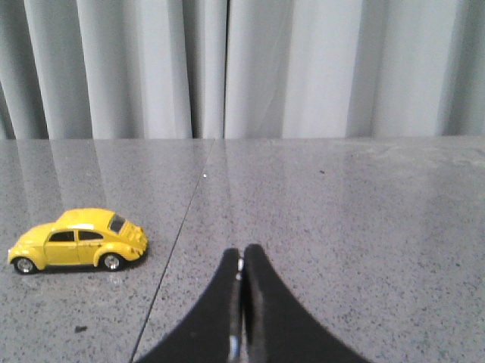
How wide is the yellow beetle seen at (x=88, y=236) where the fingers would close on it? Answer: ~48 mm
